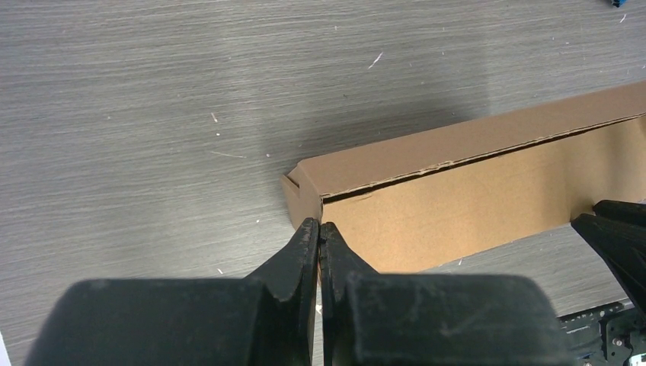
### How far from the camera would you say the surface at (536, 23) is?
0.400 m

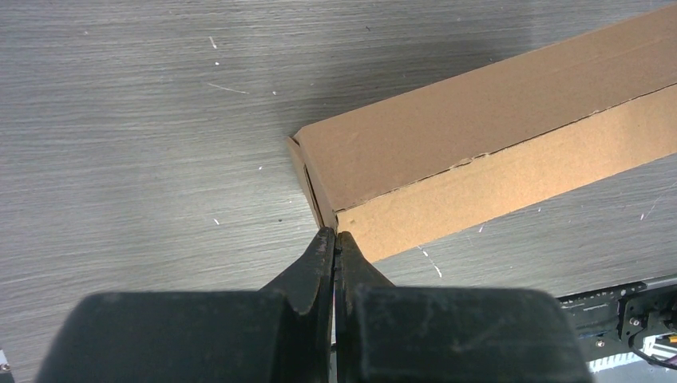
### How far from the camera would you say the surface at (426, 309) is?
0.032 m

